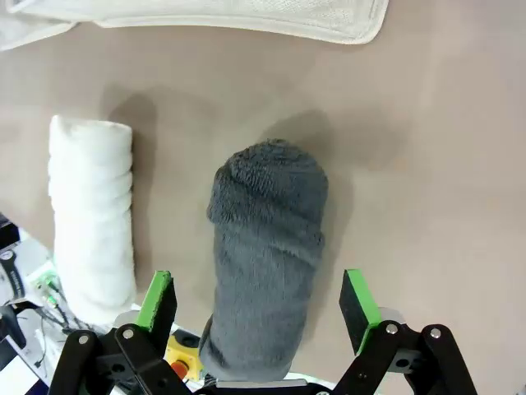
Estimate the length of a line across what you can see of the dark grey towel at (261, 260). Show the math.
Real size ~ 6.6 cm
Edge pixels: (215, 257), (319, 264)
Apparent size = sqrt((319 - 215)**2 + (264 - 257)**2) = 104 px
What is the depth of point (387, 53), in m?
0.173
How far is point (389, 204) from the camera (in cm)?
20.4
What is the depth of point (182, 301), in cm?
30.4
